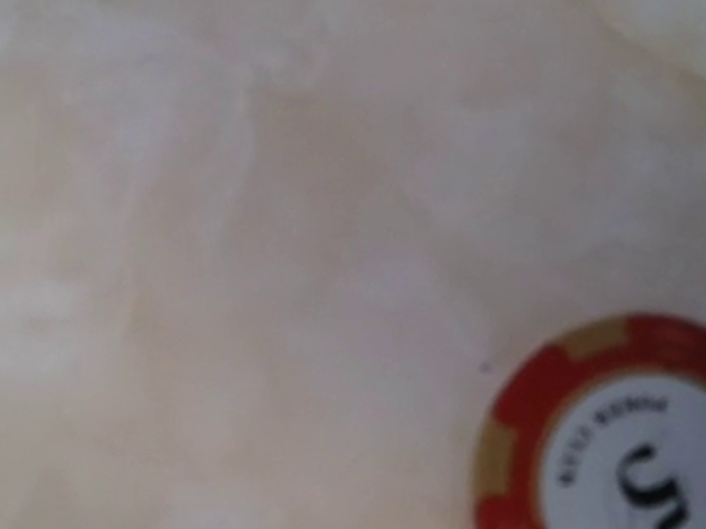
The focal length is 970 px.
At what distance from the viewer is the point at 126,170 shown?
4.54 inches

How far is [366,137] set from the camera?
11.7cm

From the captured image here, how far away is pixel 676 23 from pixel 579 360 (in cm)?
4.9

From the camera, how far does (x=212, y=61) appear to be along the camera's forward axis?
12.0 centimetres

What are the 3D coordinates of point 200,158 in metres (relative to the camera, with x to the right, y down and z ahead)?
(-0.018, -0.013, 0.116)

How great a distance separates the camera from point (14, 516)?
10.2 centimetres

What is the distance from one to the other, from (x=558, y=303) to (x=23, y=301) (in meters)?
0.062

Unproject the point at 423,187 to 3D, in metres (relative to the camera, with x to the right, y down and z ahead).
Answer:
(0.008, -0.009, 0.115)

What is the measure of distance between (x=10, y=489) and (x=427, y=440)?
0.047m

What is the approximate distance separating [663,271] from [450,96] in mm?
33

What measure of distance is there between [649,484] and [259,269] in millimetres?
50

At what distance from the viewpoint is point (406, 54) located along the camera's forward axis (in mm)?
121

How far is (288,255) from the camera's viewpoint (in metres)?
0.112

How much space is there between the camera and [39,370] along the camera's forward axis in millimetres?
107

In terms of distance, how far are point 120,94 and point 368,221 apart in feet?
0.115

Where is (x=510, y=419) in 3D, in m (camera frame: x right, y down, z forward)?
(0.017, 0.017, 0.105)

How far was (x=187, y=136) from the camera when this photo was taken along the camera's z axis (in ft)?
0.384

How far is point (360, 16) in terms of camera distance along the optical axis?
0.403 ft
